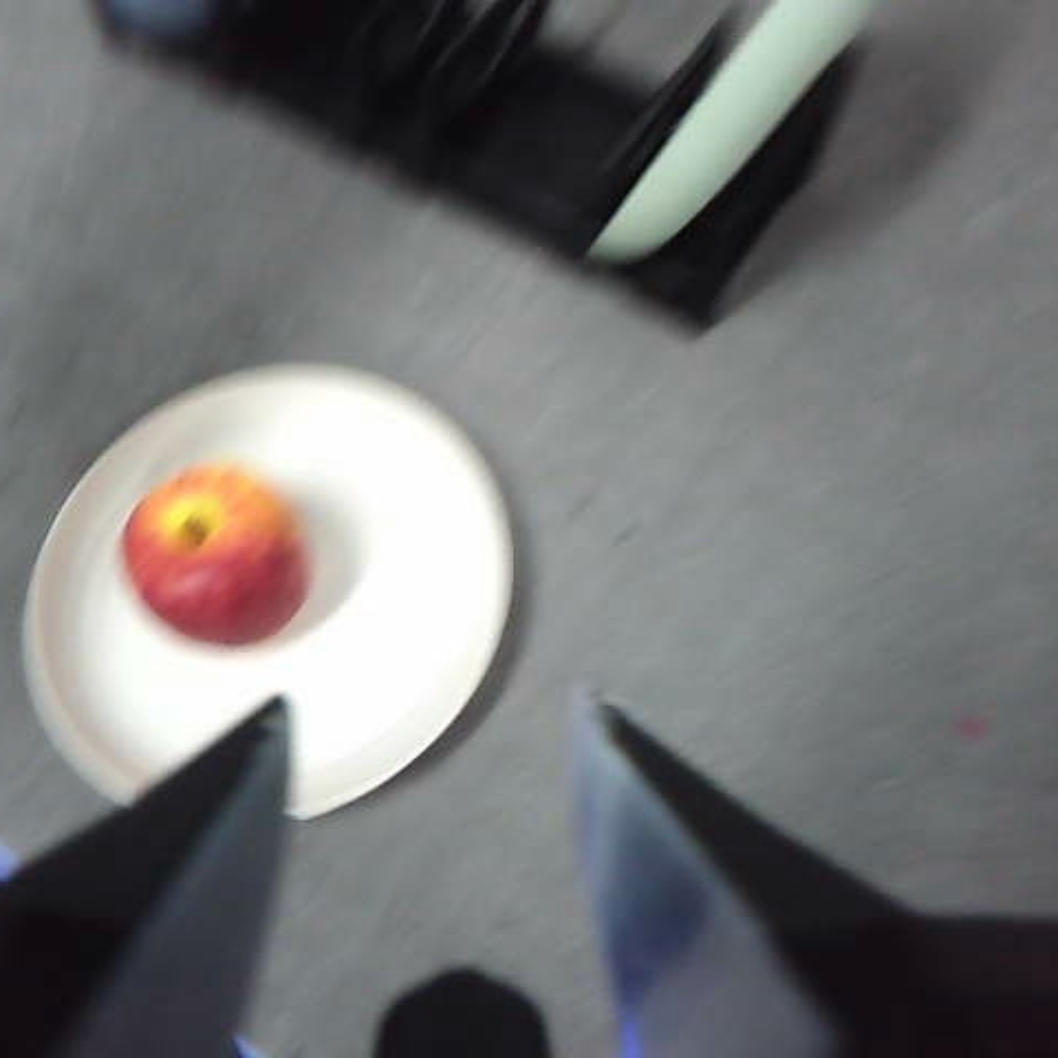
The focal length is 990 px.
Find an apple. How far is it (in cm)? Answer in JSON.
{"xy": [217, 554], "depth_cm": 37.9}
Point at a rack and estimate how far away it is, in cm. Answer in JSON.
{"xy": [455, 98], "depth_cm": 51.1}
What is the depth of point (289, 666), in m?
0.43
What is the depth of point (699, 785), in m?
0.10
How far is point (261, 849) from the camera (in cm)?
10.9
